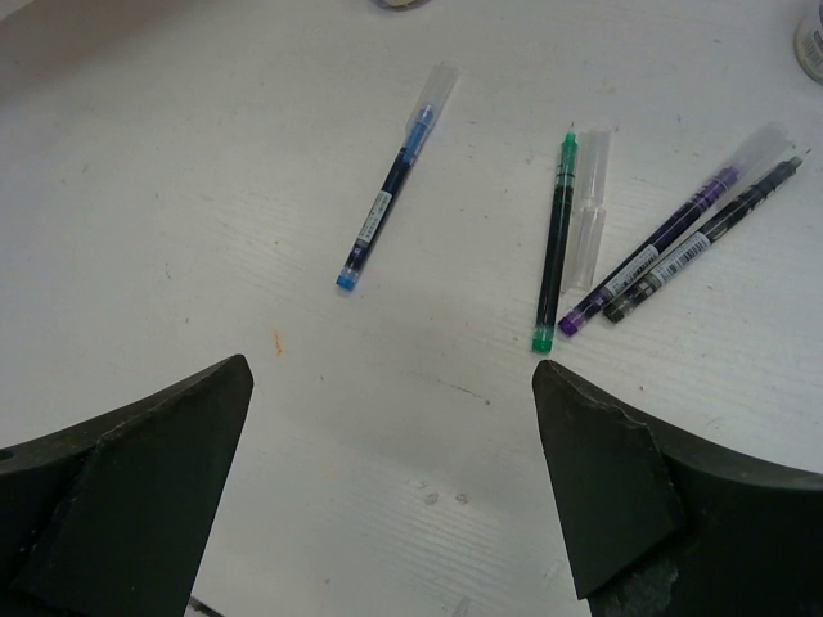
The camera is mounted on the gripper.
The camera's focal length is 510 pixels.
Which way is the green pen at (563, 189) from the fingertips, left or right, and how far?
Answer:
0.083m right
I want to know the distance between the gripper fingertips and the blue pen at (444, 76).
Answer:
0.214m
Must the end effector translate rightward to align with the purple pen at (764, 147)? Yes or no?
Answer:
yes
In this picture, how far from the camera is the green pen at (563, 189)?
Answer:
0.256m
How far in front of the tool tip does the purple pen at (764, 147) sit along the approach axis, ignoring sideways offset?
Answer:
0.136m
